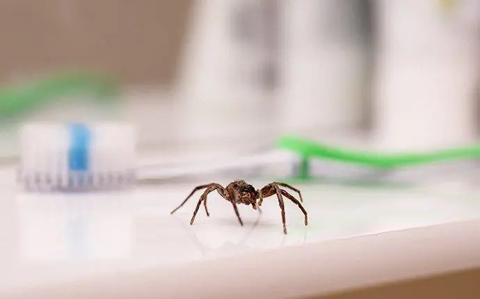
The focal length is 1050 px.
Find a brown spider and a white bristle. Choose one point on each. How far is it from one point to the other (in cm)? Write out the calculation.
Brown spider: at (245, 197), depth ≈ 20.7 cm
White bristle: at (90, 155), depth ≈ 25.3 cm
Gap in the image plane ≈ 3.8 cm
Depth gap = 25.3 − 20.7 = 4.6 cm
Distance = √(gap in the image plane² + depth gap²) = √(3.8² + 4.6²) = 6.0 cm
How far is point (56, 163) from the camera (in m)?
0.250
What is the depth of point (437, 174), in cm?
28.0
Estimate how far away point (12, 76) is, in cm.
33.4
